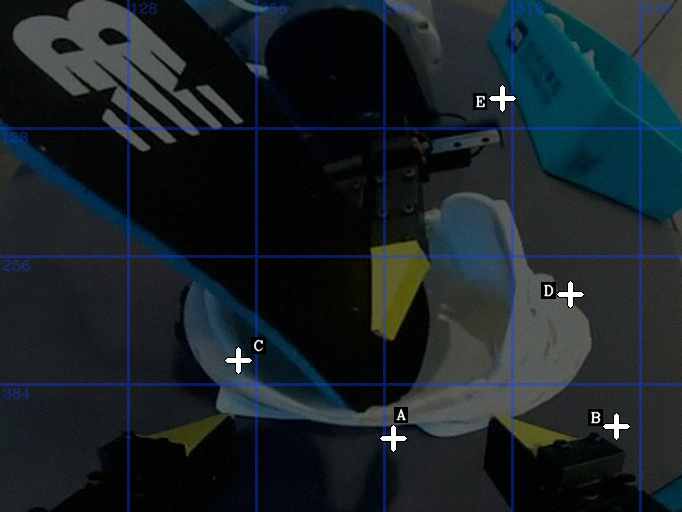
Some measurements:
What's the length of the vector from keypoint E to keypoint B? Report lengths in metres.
Keypoint B lies at a distance from keypoint E of about 0.46 m.
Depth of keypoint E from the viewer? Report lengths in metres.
In camera coordinates, keypoint E has a depth of 0.44 m.
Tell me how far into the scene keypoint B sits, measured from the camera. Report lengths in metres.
Along the camera's viewing axis, keypoint B is 0.24 m out.
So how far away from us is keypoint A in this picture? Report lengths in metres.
In camera coordinates, keypoint A has a depth of 0.22 m.
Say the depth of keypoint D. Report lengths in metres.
The depth at keypoint D is 0.30 m.
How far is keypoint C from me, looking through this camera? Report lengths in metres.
From the lens, keypoint C is about 0.14 m away.
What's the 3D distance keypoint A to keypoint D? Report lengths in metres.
As the crow flies, keypoint A to keypoint D is 0.23 m.
